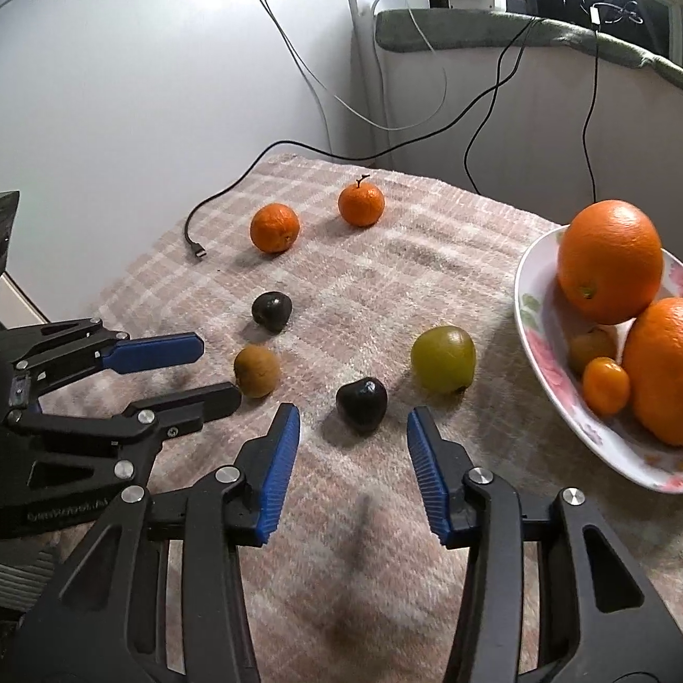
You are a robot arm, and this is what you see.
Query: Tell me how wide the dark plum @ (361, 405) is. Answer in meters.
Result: 0.023 meters, roughly.
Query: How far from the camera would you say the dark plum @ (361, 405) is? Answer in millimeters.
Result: The camera is 143 millimeters from the dark plum @ (361, 405).
